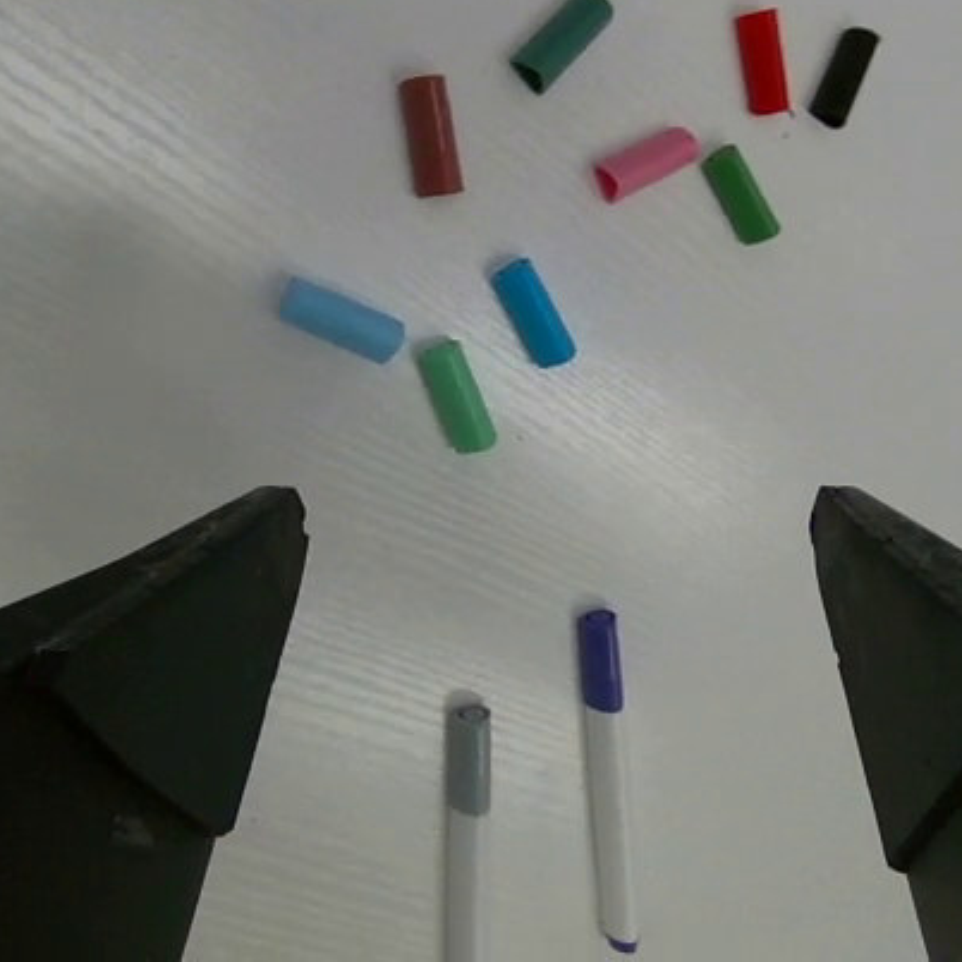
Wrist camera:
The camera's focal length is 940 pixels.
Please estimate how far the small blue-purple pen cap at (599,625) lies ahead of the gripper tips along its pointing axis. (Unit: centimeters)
4.7 centimeters
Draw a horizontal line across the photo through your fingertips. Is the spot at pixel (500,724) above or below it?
below
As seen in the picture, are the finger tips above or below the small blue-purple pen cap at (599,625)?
above
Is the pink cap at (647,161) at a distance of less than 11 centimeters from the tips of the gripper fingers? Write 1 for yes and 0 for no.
0
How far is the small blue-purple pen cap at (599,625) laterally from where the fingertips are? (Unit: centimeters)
right: 0.8 centimeters
